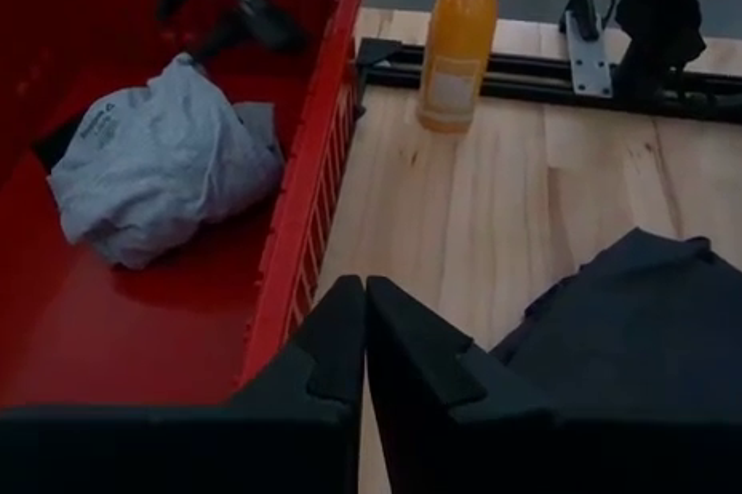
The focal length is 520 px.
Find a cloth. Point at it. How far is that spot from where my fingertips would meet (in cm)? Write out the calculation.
Where the fingertips would meet: at (372, 301), depth ≈ 11.0 cm
Cloth: at (171, 160), depth ≈ 47.4 cm
Forward = object depth − fingertip depth = 47.4 − 11.0 = 36.4 cm
Right of the fingertips ≈ -14.9 cm
Down from the fingertips ≈ -6.5 cm
Straight-line distance = √(forward² + right² + down²) = √(36.4² + (-14.9)² + (-6.5)²) = 39.9 cm
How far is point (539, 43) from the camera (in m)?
0.79
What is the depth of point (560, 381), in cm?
44.0
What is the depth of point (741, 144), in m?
0.66
